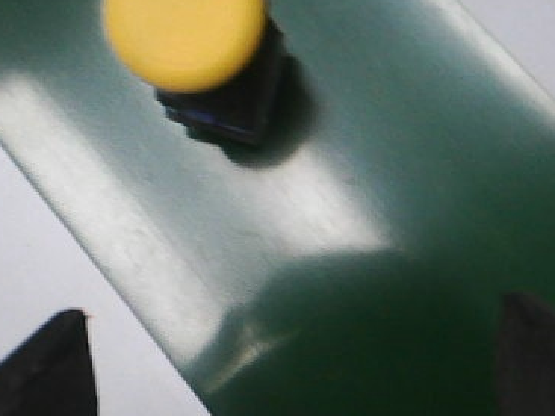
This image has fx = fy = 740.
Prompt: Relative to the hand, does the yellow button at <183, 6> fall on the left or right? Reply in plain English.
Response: For the yellow button at <183, 6>, it's left.

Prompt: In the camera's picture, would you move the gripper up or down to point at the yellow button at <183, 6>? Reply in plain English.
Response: Shift up, then it points at the yellow button at <183, 6>.

